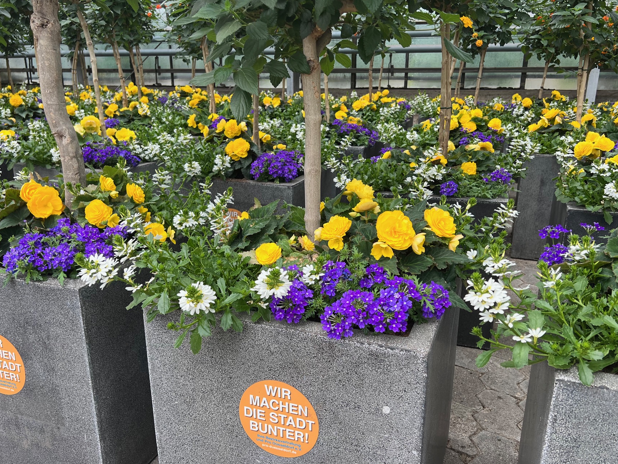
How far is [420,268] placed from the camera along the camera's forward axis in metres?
1.50

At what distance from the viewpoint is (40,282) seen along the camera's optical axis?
162 centimetres

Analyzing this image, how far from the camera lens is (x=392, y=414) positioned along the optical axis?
4.28 feet

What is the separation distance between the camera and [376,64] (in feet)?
37.1

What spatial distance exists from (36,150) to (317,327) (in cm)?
316

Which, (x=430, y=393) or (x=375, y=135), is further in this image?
(x=375, y=135)

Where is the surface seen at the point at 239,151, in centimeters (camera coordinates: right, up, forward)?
(-42, 48, 314)

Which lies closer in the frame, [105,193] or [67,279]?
[67,279]

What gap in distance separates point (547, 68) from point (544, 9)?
4.95 ft

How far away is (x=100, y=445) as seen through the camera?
1.75m

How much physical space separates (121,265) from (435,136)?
3144 mm

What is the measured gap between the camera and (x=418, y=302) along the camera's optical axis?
1.39 m

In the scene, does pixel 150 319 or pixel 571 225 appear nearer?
pixel 150 319

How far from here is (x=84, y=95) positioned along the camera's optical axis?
6878 mm

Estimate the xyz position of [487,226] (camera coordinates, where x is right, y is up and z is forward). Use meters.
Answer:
(0.61, 0.02, 1.79)

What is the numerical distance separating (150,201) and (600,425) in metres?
1.74

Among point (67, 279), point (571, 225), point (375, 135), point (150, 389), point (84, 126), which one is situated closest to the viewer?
point (67, 279)

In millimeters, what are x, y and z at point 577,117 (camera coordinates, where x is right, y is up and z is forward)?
(2234, 946, 4398)

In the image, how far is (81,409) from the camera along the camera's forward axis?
1726mm

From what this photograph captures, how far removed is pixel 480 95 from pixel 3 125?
8.36 metres

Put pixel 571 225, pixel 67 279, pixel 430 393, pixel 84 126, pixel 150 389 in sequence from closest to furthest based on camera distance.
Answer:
pixel 430 393, pixel 67 279, pixel 150 389, pixel 571 225, pixel 84 126

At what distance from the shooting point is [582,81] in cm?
451

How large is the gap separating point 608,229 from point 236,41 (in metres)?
2.03
